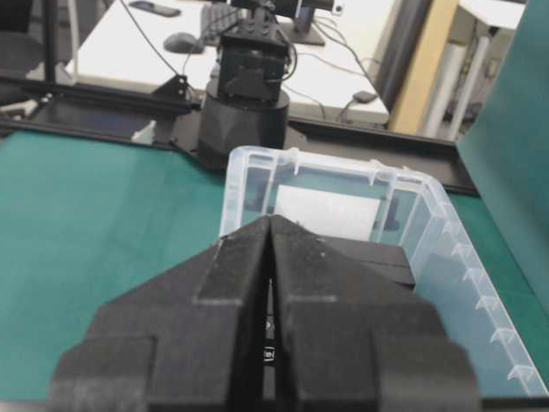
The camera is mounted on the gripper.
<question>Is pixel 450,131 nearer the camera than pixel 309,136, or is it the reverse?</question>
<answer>pixel 309,136</answer>
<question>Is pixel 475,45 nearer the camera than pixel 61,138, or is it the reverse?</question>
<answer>pixel 61,138</answer>
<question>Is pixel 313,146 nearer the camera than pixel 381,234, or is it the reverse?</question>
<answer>pixel 381,234</answer>
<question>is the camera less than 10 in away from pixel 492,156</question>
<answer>no</answer>
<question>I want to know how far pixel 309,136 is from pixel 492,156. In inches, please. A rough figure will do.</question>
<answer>approx. 11 in</answer>
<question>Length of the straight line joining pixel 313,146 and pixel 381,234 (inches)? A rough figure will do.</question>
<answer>approx. 14 in</answer>
